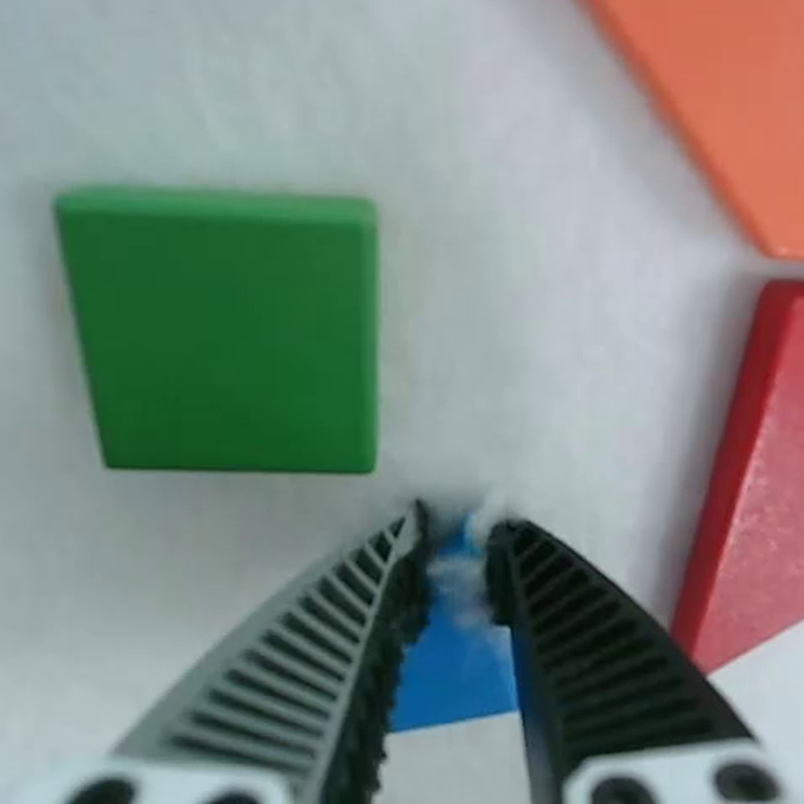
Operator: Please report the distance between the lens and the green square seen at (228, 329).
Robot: approximately 9.8 cm
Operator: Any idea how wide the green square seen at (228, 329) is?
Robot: approximately 3.8 cm
